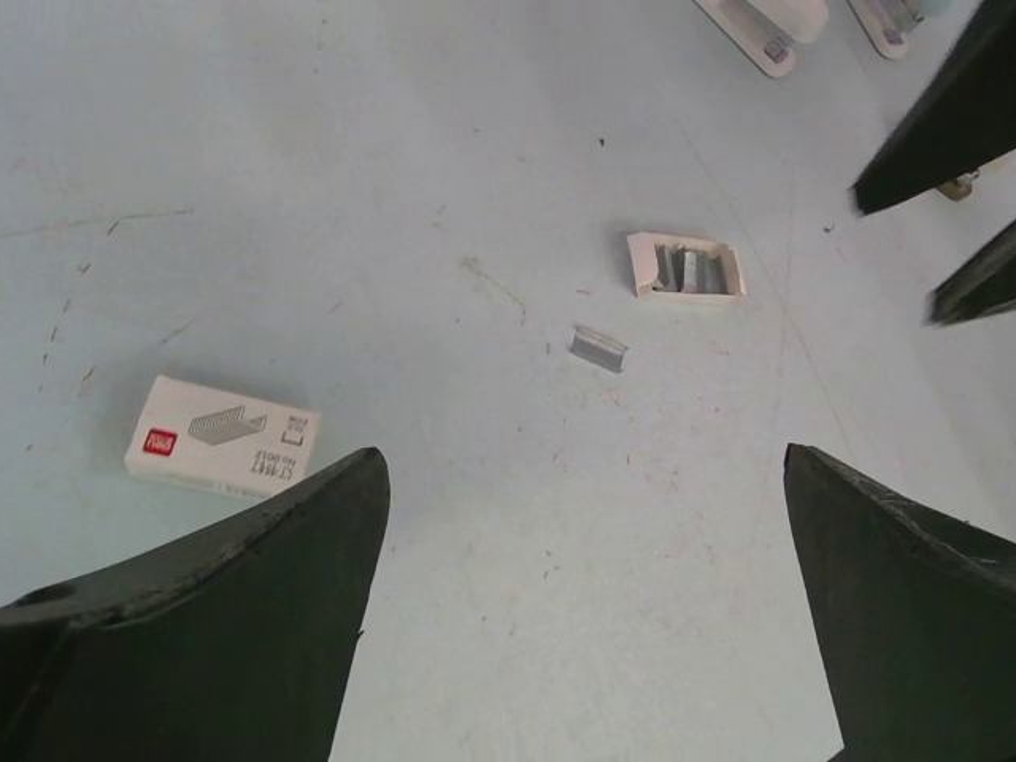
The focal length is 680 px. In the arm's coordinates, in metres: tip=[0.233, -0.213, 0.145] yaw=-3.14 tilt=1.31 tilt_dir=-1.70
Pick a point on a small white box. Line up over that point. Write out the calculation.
Small white box: at (221, 443)
Spot straight below the gripper: (439, 553)
Offset right in the picture ~ -0.082 m
Offset up in the picture ~ 0.029 m
Picture right, in the arm's axes = (cos(yaw), sin(yaw)) = (cos(-3.14), sin(-3.14)) = (-1.000, -0.002)
Picture up, in the arm's axes = (-sin(yaw), cos(yaw)) = (0.002, -1.000)
Move = offset right * picture right + offset up * picture up = -0.082 * (-1.000, -0.002) + 0.029 * (0.002, -1.000) = (0.082, -0.029) m
New position = tip + move = (0.233, -0.213) + (0.082, -0.029) = (0.315, -0.242) m
Distance to move = sqrt(0.082**2 + (-0.029)**2) = 0.087 m
Lined up to begin with (within 0.02 m)? 0.087 >= 0.02, so no
